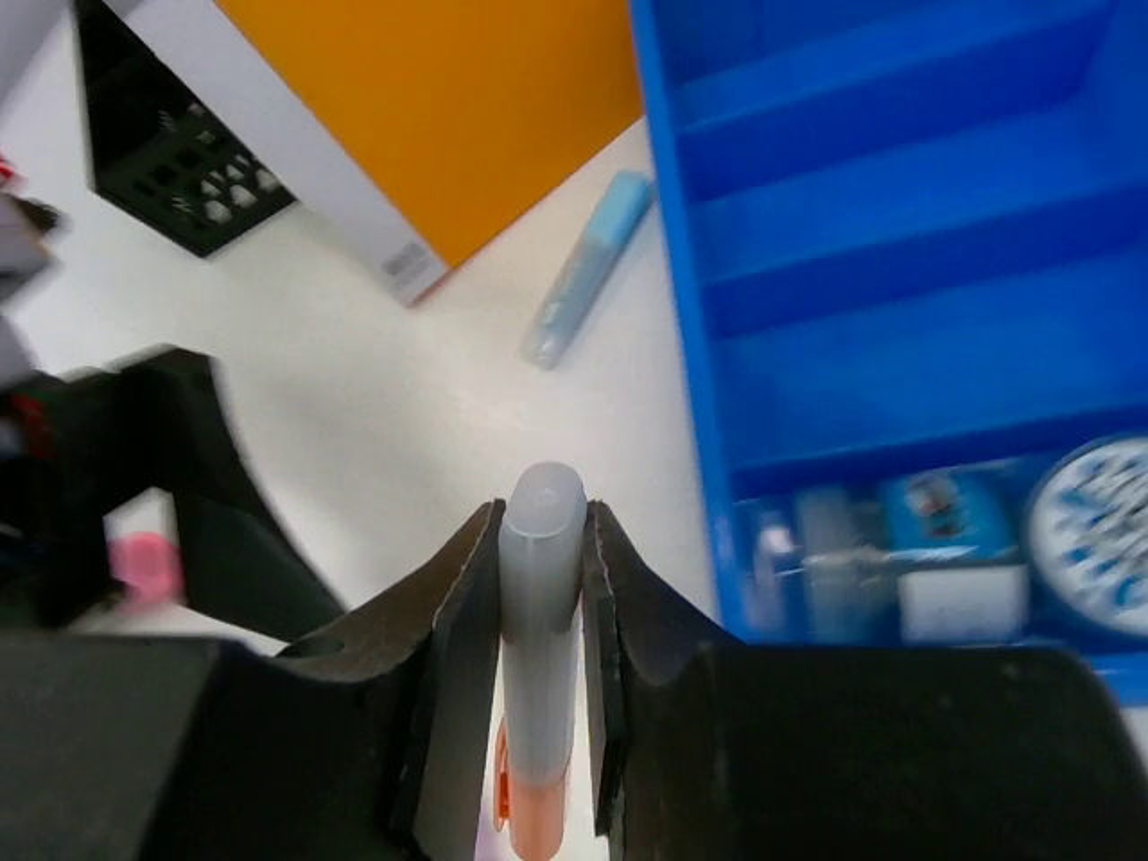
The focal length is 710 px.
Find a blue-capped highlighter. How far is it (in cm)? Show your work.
Pixel: (619, 210)
Edges: (534, 363), (641, 174)
Apparent size = √((641 - 534)² + (363 - 174)²) = 217 px
Real size ≈ 11.9 cm
Distance = focal length · real size / apparent size = 710 · 11.9 / 217 = 38.9 cm
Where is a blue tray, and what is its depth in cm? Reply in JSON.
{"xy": [903, 183], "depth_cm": 34.4}
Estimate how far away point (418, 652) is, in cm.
7.3
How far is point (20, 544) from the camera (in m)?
0.21
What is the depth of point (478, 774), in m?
0.10
